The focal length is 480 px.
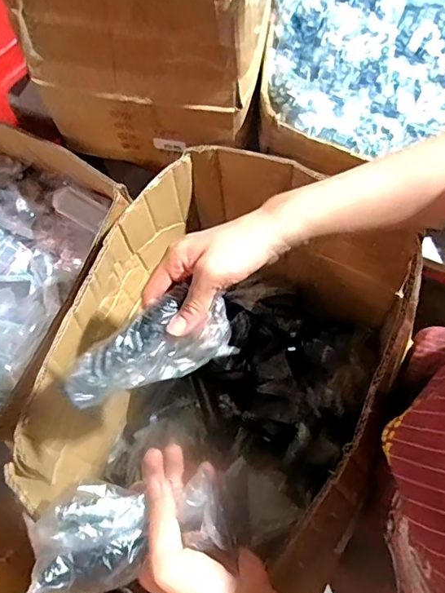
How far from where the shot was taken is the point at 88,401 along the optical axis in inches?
15.39

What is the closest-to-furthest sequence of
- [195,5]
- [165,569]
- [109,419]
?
[165,569] → [195,5] → [109,419]

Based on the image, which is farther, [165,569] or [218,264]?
[218,264]

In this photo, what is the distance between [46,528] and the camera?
347mm

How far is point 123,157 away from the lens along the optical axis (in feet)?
2.080

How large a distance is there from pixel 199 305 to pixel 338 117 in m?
0.293

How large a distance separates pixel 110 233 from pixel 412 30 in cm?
43.2

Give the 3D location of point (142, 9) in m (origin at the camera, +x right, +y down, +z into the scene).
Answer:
(-0.074, -0.264, 0.450)

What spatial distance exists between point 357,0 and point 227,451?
562mm

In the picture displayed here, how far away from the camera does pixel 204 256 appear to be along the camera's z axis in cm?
39.4

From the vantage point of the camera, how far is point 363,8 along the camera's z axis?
562mm

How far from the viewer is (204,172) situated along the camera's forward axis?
580 millimetres

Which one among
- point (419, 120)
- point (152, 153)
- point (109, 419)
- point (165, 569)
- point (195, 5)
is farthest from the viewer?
point (109, 419)

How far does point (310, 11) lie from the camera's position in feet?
1.806

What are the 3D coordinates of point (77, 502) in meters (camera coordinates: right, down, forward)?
(-0.112, 0.159, 0.364)

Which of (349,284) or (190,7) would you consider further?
(349,284)

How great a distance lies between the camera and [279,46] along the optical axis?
1.852 ft

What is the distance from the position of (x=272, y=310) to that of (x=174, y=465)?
35.4 cm

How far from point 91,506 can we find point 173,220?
0.364 m

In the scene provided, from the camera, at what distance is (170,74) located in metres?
0.501

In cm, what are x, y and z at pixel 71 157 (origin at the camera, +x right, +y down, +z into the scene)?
(-18.6, -17.1, 59.5)

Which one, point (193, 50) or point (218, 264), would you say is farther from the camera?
point (193, 50)

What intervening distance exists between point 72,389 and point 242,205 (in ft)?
1.139
